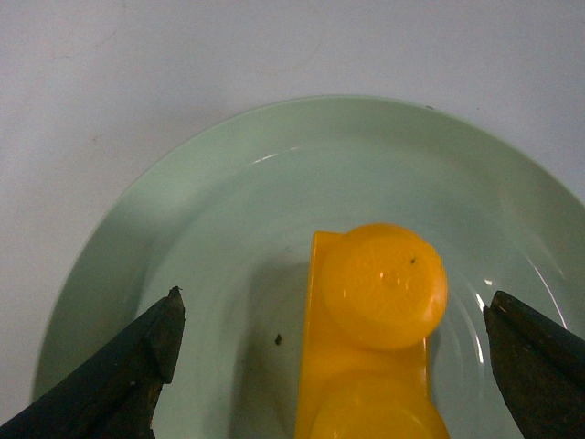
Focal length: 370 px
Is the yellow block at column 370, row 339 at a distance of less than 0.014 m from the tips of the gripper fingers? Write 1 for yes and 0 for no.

0

